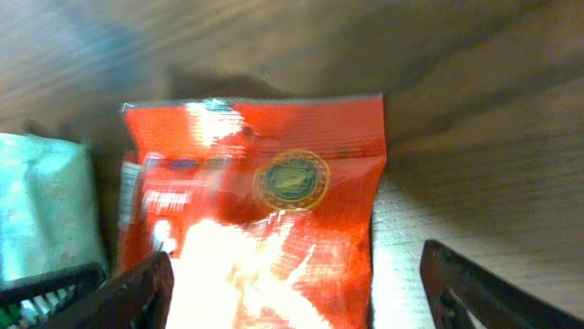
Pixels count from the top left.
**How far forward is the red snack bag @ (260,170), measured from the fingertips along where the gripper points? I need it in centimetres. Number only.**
3.6

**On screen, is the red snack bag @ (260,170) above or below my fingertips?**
above

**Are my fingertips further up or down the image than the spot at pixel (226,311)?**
up

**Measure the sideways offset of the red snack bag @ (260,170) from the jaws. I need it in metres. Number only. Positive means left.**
+0.012

